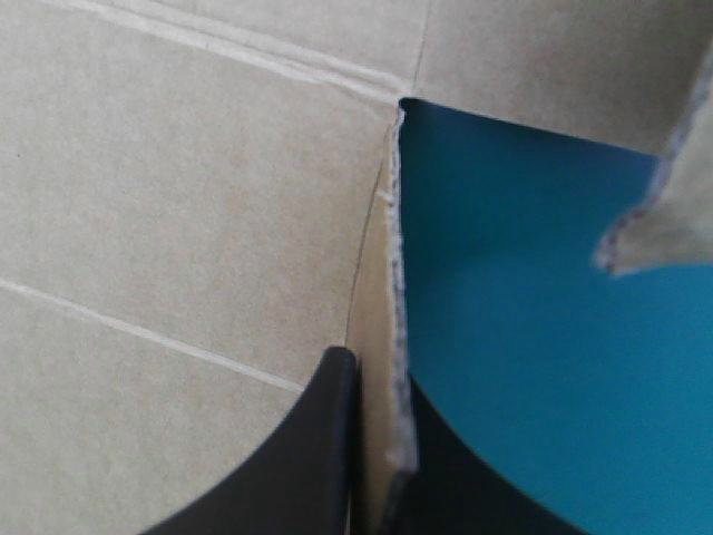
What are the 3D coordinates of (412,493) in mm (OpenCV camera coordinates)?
(7, 31, 68)

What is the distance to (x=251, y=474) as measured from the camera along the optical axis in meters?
0.072

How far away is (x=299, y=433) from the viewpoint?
8.3 cm

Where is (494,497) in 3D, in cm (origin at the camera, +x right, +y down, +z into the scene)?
(1.7, 3.1, 6.7)

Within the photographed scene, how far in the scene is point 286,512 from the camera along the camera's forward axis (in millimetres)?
63

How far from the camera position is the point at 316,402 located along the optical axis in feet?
0.304

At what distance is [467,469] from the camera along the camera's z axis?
0.075m

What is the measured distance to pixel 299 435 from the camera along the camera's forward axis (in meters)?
0.083

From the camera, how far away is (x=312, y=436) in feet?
0.271

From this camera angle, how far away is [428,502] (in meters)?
0.066

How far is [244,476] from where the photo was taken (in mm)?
72
